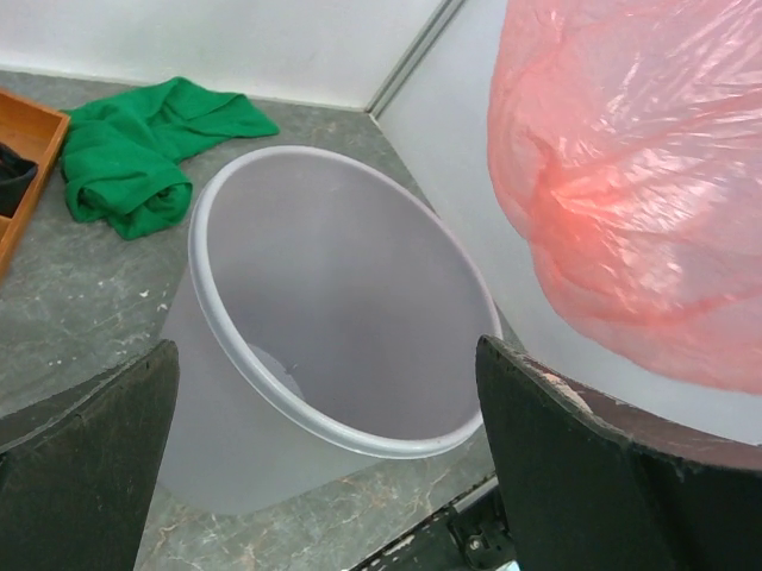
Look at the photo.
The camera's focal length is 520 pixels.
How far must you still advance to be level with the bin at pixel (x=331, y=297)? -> about 22.7 centimeters
